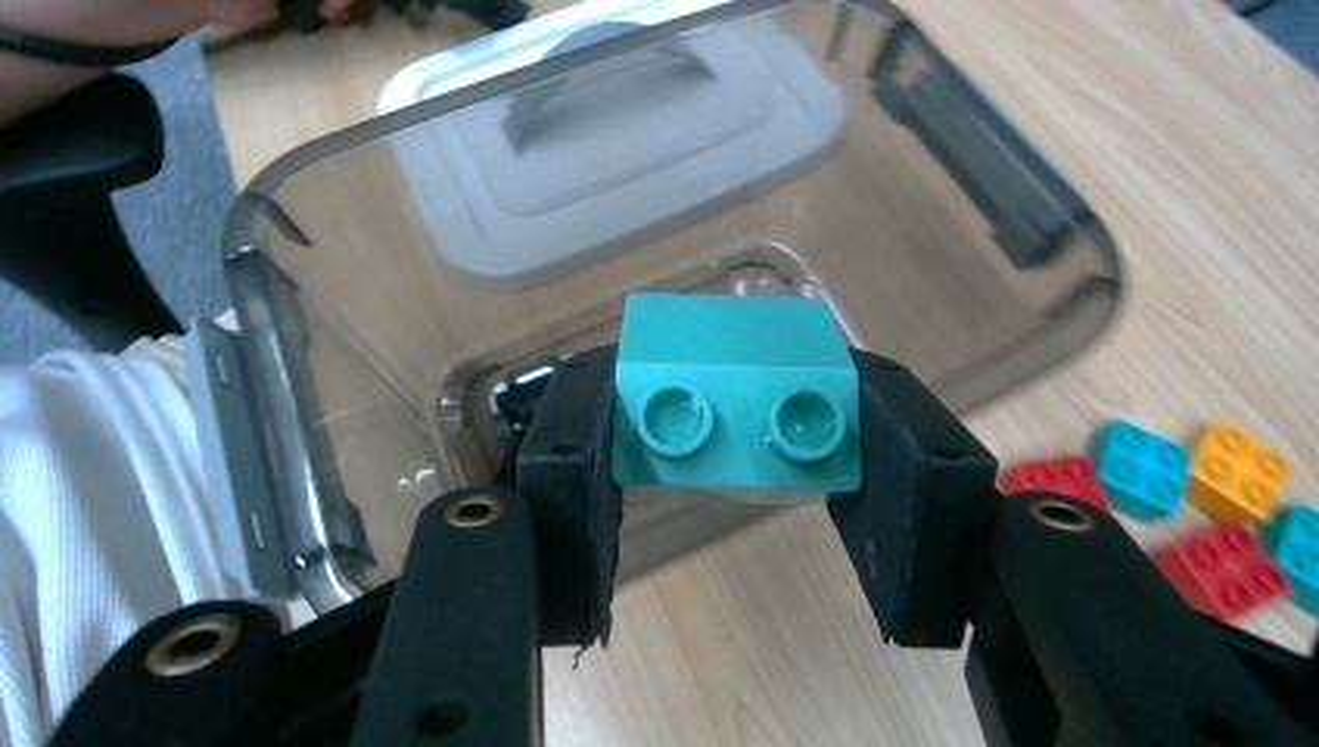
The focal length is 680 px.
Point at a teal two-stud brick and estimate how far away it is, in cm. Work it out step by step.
Position in the image: (735, 371)
Opposite edges: (618, 388), (857, 396)
Size in pixels = √((857 - 618)² + (396 - 388)²) = 239 px
Actual size ≈ 3.4 cm
Depth = focal length × actual size / size in pixels = 680 × 3.4 / 239 = 9.7 cm
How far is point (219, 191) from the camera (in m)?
1.15
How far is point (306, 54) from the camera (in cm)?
41.6
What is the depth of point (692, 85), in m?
0.28
